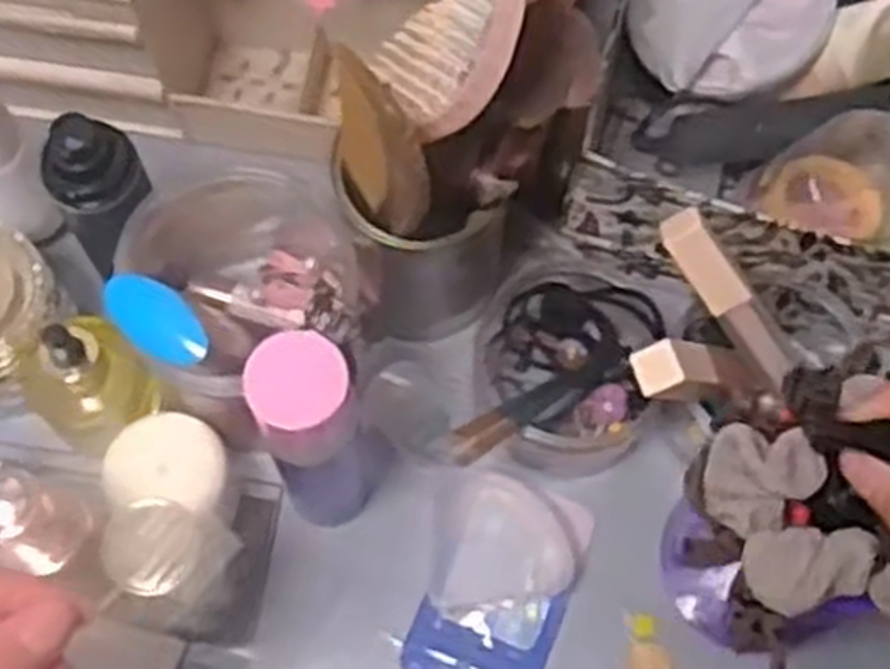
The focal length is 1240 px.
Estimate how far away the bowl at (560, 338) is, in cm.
56.0
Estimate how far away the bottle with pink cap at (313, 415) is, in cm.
48.9
